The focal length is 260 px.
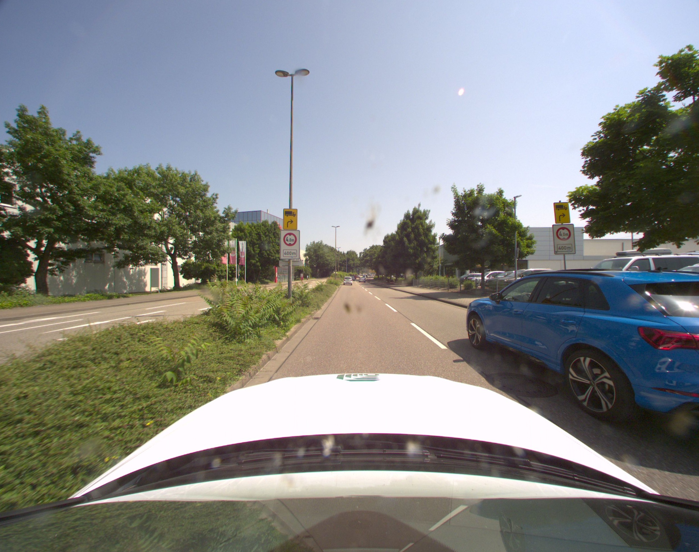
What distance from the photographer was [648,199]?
6.82 metres

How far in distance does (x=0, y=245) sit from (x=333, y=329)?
23415mm

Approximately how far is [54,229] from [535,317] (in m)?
23.4

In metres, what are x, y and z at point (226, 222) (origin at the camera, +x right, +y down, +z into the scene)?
(-14.64, -5.88, 29.94)

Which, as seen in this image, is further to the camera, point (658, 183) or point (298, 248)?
point (298, 248)

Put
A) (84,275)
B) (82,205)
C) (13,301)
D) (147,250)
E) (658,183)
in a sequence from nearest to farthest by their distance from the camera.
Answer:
(658,183) → (13,301) → (82,205) → (147,250) → (84,275)

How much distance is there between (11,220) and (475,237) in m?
30.7

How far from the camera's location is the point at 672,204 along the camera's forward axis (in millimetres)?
6535

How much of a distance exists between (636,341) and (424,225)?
37.1 metres

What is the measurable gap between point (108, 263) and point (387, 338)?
39306 mm

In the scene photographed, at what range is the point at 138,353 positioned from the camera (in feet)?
9.00

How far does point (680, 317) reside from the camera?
2.18 meters

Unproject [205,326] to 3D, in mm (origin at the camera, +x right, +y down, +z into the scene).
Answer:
(-2458, 856, 4328)

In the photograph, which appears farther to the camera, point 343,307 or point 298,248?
point 343,307

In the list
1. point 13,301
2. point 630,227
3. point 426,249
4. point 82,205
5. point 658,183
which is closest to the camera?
point 658,183

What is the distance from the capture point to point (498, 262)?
59.9ft

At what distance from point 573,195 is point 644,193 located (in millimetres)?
2729

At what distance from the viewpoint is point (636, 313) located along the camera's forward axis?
2.50m

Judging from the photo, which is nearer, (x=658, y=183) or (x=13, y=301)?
(x=658, y=183)

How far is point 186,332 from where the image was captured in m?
3.66

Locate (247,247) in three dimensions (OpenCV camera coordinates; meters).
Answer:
(-18.57, -4.74, 45.58)

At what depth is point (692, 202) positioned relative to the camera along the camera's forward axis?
6.42m

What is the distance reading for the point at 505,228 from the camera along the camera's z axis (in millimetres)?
16713
